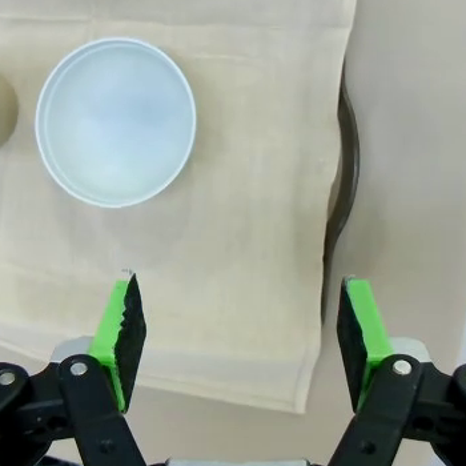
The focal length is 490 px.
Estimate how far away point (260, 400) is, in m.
0.376
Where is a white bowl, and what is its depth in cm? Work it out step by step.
Position in the image: (117, 121)
Edge pixels: (115, 39), (115, 208)
Apparent span = 208 - 39 = 169 px
Actual span: about 12.5 cm
Distance from the camera = focal length * actual span / apparent span = 490 * 12.5 / 169 = 36.2 cm
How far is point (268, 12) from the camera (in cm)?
35.4
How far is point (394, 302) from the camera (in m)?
0.348
